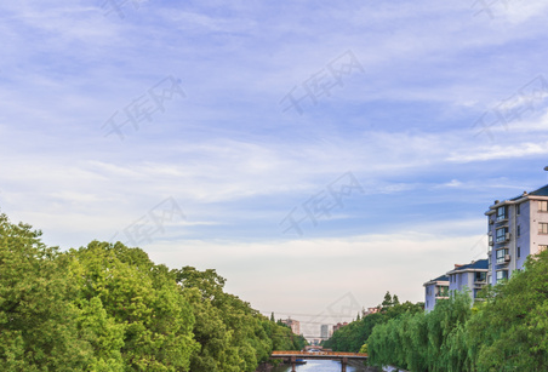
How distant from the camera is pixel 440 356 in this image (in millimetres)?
56837

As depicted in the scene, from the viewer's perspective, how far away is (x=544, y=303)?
28470mm

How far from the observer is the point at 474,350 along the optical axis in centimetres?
4495

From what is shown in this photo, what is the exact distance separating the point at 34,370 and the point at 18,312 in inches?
69.9

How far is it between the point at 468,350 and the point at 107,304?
72.6 feet

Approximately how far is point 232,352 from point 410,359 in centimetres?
1728

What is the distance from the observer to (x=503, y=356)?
1221 inches

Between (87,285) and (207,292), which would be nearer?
(87,285)

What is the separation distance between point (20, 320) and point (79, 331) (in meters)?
10.0

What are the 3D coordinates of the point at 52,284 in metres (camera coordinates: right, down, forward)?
(-6.57, 2.95, 23.15)

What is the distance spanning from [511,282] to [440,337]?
2821 centimetres

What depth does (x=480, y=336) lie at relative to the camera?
33829mm

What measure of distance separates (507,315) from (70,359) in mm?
17293

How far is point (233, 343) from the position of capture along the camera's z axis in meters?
74.0

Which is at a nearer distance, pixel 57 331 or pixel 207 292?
pixel 57 331

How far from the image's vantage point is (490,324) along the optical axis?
31.7m

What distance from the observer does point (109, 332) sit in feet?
124

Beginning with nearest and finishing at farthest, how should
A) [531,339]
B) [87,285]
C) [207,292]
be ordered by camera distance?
[531,339]
[87,285]
[207,292]

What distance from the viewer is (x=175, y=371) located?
4615 centimetres

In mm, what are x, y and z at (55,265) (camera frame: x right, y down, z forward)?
(-7016, 2603, 25047)

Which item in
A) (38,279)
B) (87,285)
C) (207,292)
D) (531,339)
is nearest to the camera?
(38,279)

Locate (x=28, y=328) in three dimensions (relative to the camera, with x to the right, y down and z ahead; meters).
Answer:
(-7.40, 4.35, 23.44)

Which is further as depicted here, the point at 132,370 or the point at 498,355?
the point at 132,370
